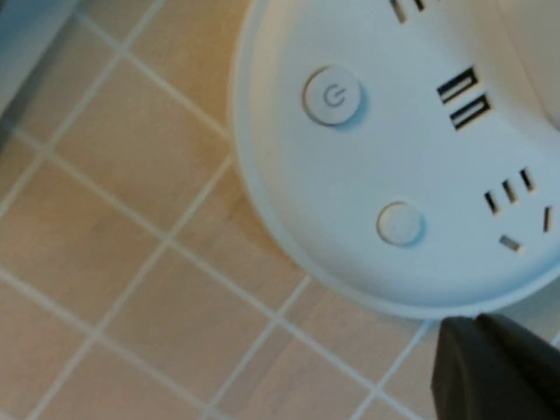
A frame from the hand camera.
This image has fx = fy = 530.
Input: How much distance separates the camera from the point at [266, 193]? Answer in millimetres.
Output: about 156 millimetres
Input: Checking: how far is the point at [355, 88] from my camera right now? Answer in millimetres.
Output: about 151 millimetres
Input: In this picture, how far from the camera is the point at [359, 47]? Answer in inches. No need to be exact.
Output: about 6 inches
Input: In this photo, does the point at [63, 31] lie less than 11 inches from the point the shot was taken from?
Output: yes
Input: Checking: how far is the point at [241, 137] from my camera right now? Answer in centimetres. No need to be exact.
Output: about 15 centimetres
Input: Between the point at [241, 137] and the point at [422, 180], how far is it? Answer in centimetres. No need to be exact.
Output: about 6 centimetres
